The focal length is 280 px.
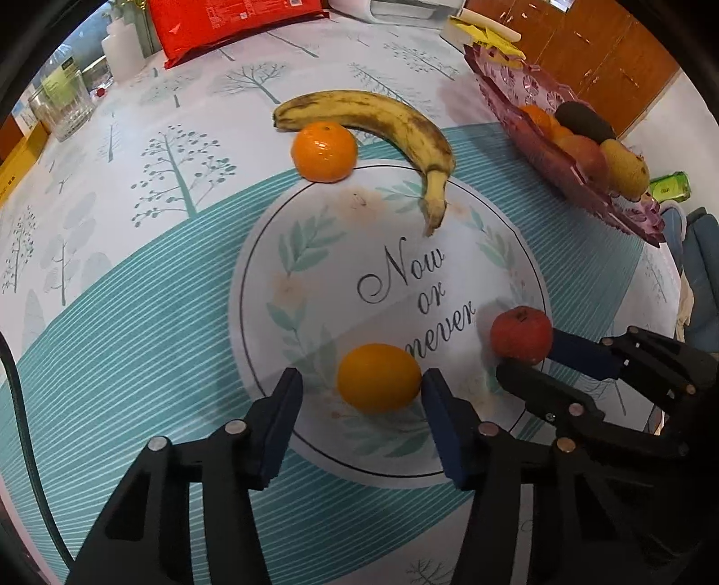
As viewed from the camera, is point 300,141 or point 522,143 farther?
point 522,143

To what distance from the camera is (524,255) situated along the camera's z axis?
17.3 centimetres

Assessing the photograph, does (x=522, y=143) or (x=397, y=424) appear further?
(x=522, y=143)

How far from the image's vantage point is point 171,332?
125 mm

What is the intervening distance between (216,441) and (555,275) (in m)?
0.230

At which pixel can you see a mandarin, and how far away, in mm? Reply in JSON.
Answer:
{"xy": [324, 152], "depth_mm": 139}

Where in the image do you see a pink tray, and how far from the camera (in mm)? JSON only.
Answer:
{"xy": [516, 113], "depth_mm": 126}

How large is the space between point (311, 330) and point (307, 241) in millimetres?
51

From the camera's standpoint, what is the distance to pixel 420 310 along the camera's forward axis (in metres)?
0.148

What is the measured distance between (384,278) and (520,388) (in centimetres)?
9.2

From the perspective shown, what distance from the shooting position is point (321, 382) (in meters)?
0.130

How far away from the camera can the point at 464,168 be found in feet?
0.621

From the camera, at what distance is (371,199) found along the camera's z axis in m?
0.166

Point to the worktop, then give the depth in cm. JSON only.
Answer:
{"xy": [134, 315], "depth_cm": 12.4}

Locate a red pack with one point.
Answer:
[234,26]

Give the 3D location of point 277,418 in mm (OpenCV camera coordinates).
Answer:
(-26, 36, 81)

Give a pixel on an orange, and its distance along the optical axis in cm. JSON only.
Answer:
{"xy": [379, 377], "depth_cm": 10.7}

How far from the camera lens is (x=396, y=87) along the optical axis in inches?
8.59

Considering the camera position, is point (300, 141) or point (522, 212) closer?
point (300, 141)

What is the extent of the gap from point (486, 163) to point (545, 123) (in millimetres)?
101

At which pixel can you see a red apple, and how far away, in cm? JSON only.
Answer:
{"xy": [521, 333], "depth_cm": 11.5}

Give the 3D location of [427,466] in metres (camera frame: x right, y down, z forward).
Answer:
(0.036, 0.084, 0.124)

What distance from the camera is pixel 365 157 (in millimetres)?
177
